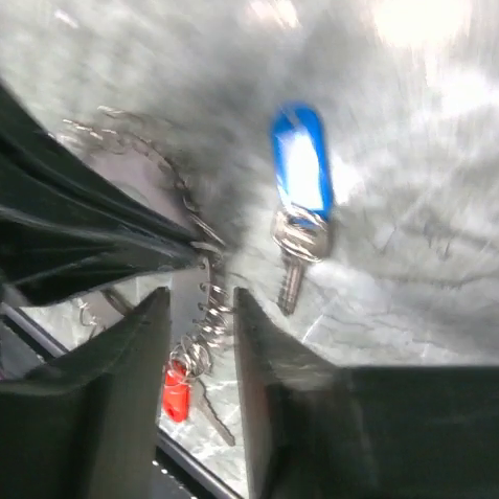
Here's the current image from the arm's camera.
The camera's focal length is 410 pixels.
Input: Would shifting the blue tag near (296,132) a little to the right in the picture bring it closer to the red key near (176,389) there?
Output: no
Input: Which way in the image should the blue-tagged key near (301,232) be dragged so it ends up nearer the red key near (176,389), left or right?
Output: left
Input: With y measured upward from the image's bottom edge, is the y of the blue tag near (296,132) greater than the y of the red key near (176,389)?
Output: yes
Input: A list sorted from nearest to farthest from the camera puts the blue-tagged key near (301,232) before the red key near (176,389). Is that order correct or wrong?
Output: correct
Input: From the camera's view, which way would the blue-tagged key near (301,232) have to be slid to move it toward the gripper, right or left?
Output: left
